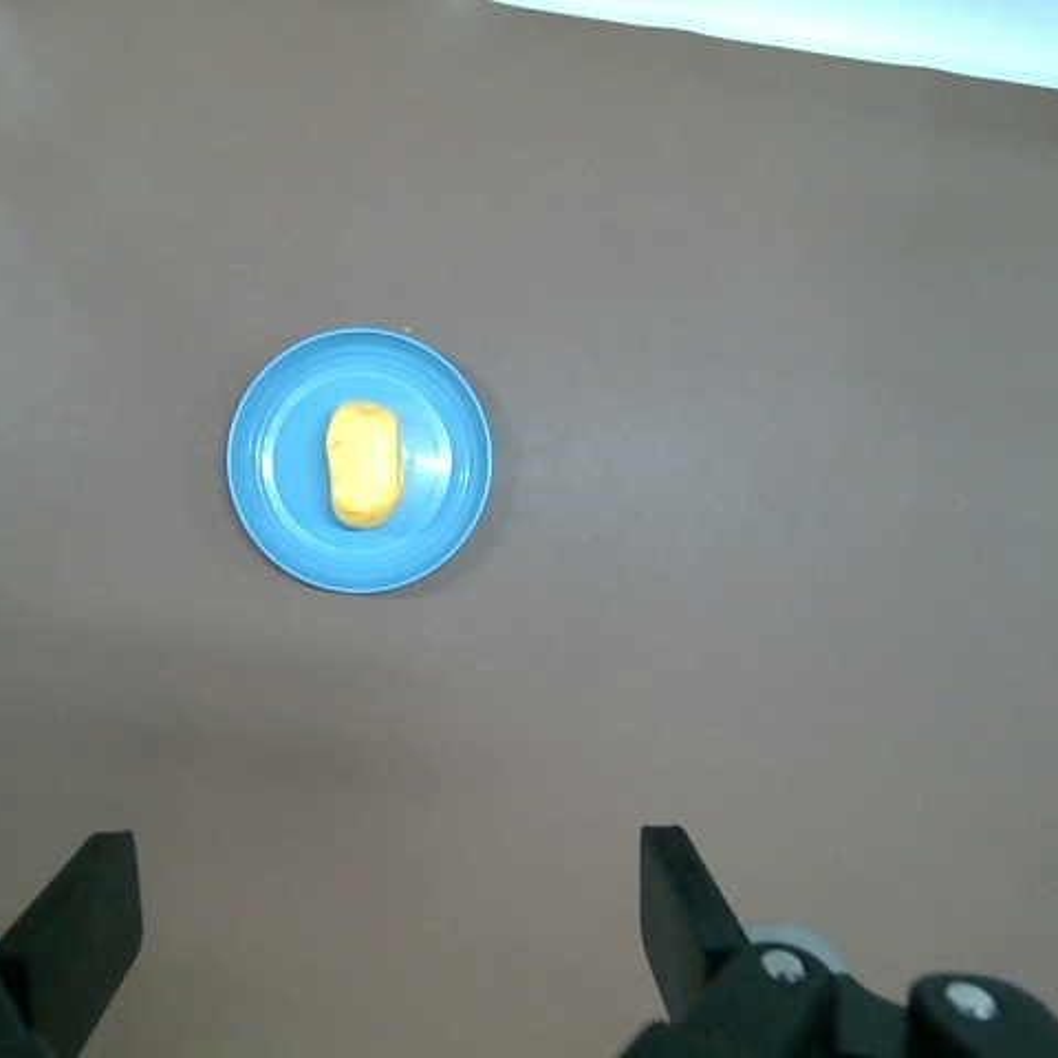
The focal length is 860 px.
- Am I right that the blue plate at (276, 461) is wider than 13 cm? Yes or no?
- Yes
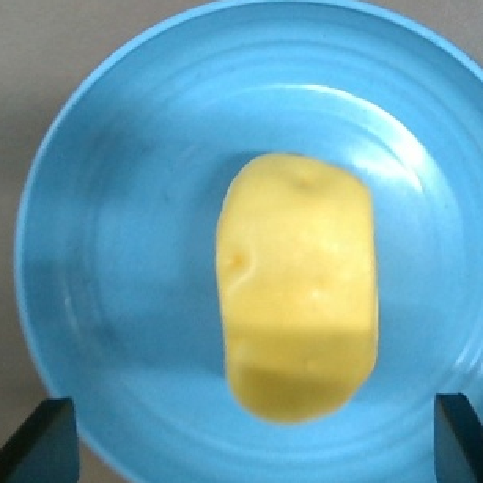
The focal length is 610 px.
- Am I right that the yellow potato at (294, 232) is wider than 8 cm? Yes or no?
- No
